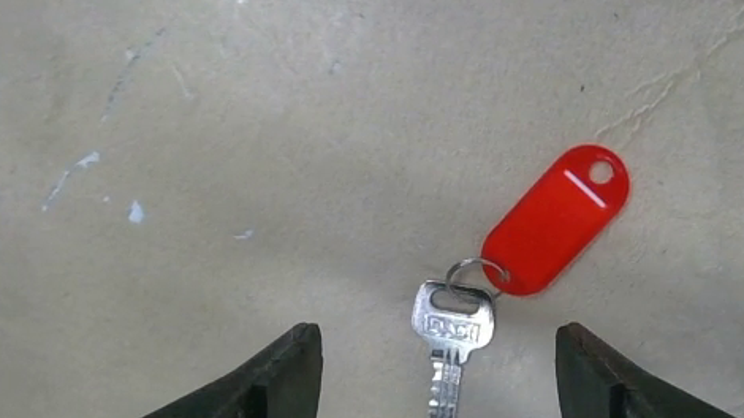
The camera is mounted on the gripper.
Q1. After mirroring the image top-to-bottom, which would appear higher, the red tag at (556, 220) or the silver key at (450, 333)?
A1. The silver key.

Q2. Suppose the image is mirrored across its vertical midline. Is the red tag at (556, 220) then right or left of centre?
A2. Left.

